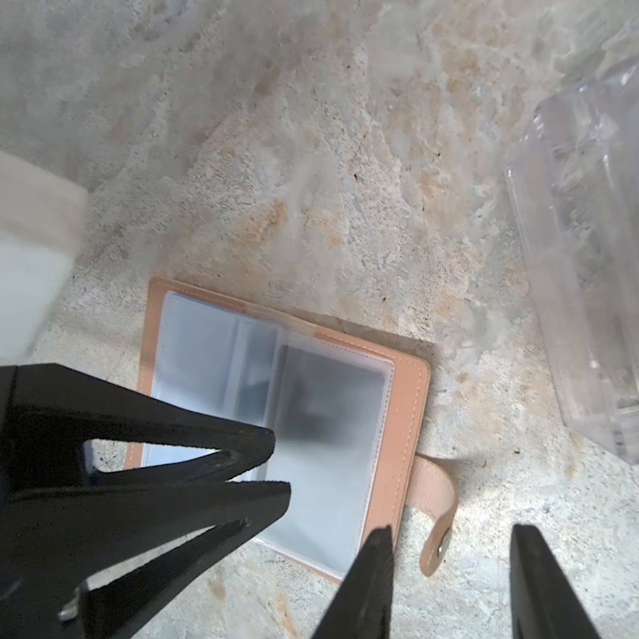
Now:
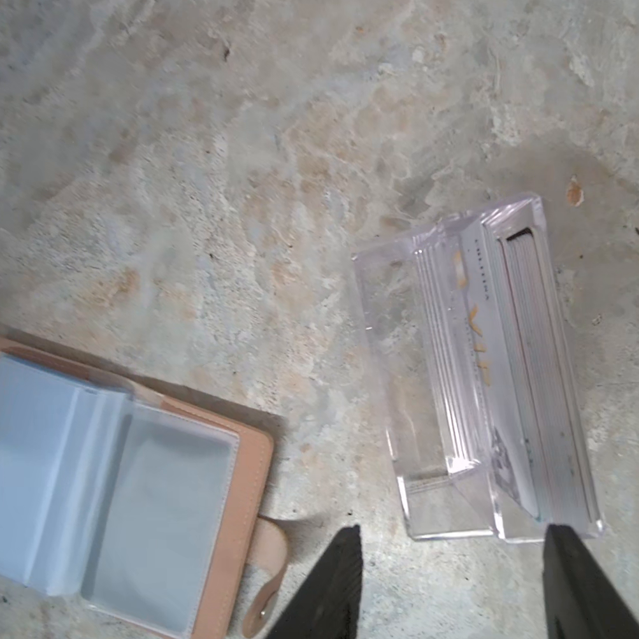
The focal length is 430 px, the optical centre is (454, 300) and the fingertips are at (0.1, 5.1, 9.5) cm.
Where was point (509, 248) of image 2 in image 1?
out of view
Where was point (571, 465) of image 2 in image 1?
out of view
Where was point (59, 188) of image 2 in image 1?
[212, 129]
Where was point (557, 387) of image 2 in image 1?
out of view
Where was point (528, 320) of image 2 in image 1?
out of view
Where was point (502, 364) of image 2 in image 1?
out of view
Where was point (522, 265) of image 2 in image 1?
out of view
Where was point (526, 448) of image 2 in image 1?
out of view
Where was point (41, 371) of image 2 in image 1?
[204, 306]
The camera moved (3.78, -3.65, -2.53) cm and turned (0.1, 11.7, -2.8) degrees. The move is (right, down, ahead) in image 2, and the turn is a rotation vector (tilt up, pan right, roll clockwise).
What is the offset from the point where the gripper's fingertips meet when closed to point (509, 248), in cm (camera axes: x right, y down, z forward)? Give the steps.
Same point in image 1: out of view, so can't triangulate
Depth ≈ 13.1 cm
Right of the camera = (x - centre x) * depth / focal length = (509 - 454) * 13.1 / 430 = 1.7 cm
Down from the camera = (y - centre y) * depth / focal length = (248 - 300) * 13.1 / 430 = -1.6 cm
From the fingertips = (right, down, depth) - fingertips = (1.7, -1.6, 13.1) - (0.1, 5.1, 9.5) = (1.6, -6.7, 3.6) cm
Would the fingertips close on that exact spot? no
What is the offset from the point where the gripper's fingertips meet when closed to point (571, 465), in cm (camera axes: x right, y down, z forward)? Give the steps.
Same point in image 1: out of view, so can't triangulate
Depth ≈ 13.0 cm
Right of the camera ≈ 3.6 cm
Down from the camera ≈ 4.6 cm
From the fingertips = (right, down, depth) - fingertips = (3.6, 4.6, 13.0) - (0.1, 5.1, 9.5) = (3.5, -0.5, 3.5) cm
Would the fingertips close on that exact spot? no
